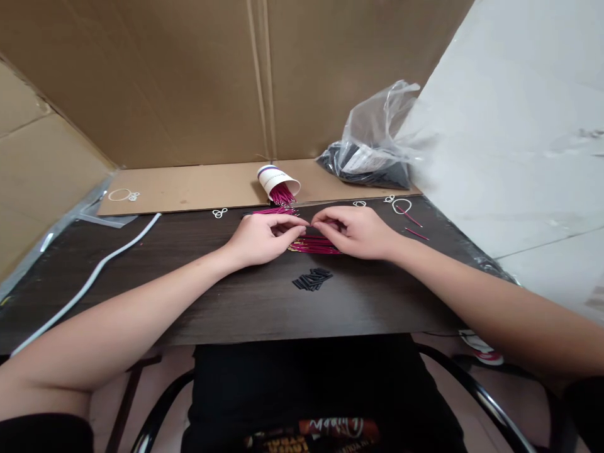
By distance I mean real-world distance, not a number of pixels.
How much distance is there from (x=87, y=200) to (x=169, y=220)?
0.735 ft

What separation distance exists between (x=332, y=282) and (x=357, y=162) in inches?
11.76

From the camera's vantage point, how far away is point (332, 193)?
1.511 ft

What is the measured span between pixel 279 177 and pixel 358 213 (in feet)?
0.649

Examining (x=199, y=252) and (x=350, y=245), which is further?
(x=199, y=252)

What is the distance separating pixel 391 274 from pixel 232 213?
33.7 centimetres

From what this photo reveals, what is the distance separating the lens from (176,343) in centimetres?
25.6

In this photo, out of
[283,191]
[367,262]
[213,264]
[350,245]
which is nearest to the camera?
[213,264]

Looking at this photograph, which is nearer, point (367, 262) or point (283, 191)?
point (367, 262)

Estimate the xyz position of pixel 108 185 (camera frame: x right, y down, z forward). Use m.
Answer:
(-0.473, -0.133, 0.450)

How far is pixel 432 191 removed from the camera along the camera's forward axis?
454 millimetres

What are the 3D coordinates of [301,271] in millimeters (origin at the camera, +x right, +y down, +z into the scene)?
(-2, 98, 330)

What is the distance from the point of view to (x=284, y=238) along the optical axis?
0.976ft

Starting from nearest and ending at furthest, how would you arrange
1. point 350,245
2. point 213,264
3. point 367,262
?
point 213,264
point 350,245
point 367,262

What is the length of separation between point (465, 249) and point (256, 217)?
15.19 inches

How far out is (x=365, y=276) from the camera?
33.5 centimetres

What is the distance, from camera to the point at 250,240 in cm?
27.1

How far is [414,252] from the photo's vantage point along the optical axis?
281mm

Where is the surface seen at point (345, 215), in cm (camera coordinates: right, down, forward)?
(6.1, -2.0, 28.6)

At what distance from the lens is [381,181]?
462mm

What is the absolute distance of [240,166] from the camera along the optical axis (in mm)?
509

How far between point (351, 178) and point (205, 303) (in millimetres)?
414

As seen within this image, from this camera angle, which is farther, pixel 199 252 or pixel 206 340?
pixel 199 252
